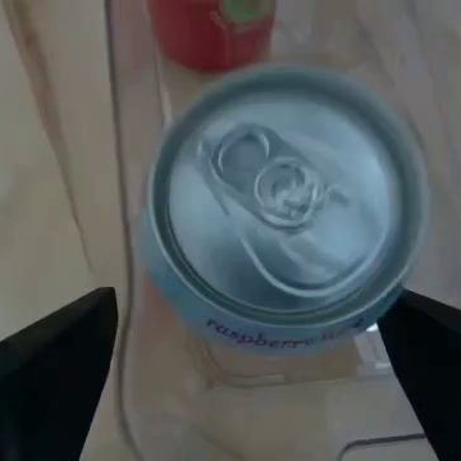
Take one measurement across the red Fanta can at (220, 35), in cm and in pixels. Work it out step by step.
Physical size ≈ 5.6 cm
Opposite edges: (156, 35), (269, 35)
Size in pixels = 269 - 156 = 113 px
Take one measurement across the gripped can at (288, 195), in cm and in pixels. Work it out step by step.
Physical size ≈ 5.9 cm
Opposite edges: (263, 351), (309, 69)
Size in pixels = √((309 - 263)² + (351 - 69)²) = 286 px
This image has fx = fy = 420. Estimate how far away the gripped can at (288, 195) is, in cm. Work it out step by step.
Depth = focal length · physical size / size in pixels = 420 · 5.9 / 286 = 8.7 cm
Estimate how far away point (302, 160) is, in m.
0.084
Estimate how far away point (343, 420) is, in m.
0.184
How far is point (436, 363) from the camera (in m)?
0.083
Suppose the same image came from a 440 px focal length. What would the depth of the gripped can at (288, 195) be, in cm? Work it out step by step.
Depth = focal length · physical size / size in pixels = 440 · 5.9 / 286 = 9.1 cm
